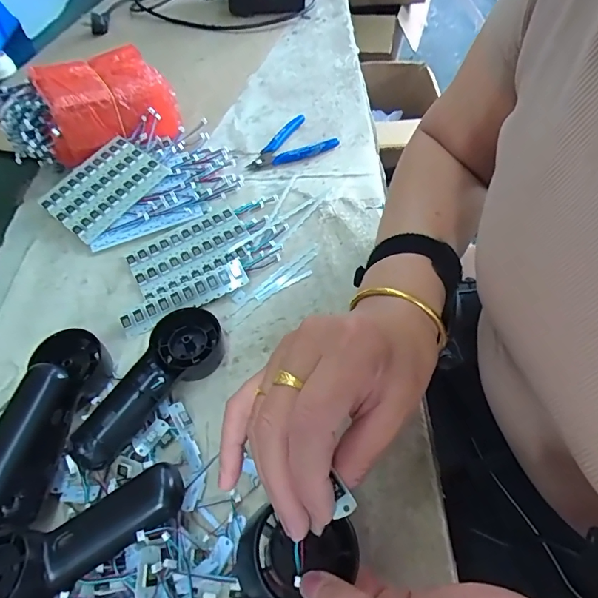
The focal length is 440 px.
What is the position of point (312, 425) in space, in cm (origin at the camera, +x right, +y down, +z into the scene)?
(0.6, 5.3, 18.3)

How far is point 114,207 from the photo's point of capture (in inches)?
19.80

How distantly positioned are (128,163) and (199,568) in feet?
1.441

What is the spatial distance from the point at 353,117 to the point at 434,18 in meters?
2.121

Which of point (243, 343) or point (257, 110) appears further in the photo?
point (257, 110)

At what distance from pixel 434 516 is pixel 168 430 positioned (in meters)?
0.213

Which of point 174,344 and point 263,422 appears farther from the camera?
point 174,344

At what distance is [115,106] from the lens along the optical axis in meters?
0.527

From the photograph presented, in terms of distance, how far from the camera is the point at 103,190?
0.514 metres

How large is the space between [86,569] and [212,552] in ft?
0.266

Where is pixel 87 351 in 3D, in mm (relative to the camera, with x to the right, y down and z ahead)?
(-190, 48, 394)

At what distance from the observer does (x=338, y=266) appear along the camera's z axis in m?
0.459

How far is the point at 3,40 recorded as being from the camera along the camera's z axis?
2.666 feet

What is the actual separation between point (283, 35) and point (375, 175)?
0.403m

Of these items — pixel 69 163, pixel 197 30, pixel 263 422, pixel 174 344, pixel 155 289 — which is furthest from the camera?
pixel 197 30

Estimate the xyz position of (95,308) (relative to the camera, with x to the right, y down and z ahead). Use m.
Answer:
(-0.206, 0.010, 0.445)

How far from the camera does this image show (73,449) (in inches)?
13.17

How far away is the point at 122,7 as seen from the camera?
0.876 m

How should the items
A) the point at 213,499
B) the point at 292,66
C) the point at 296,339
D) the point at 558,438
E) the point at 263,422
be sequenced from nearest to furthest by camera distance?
the point at 263,422, the point at 296,339, the point at 558,438, the point at 213,499, the point at 292,66

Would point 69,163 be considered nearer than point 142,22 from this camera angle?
Yes

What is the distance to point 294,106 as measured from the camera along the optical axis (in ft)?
2.080

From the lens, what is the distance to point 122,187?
0.511 meters

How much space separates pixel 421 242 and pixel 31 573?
34.0 cm
